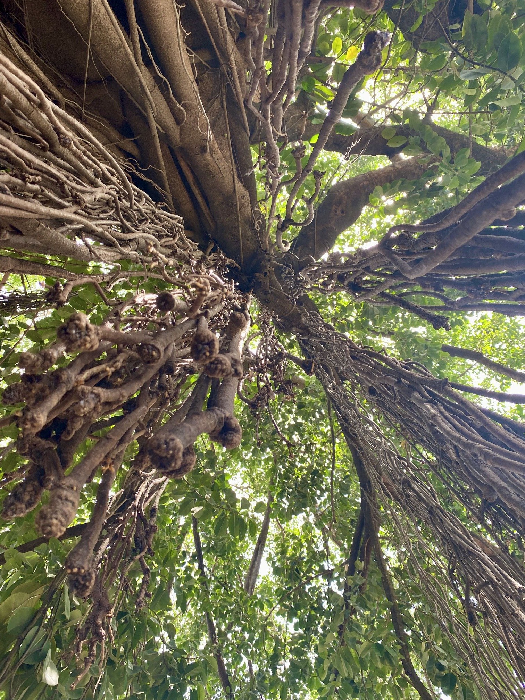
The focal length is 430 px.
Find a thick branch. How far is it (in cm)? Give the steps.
Position in the image: (348, 206)
Edge pixels: (292, 252), (413, 158)
Size in the image = √((413 − 292)² + (252 − 158)²) = 153 px
True size ≈ 110.0 cm
Depth = focal length × true size ÷ size in the image = 430 × 110.0 ÷ 153 = 309.2 cm
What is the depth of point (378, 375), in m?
2.531
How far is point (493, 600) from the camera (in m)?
1.722
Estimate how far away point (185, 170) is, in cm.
232.3
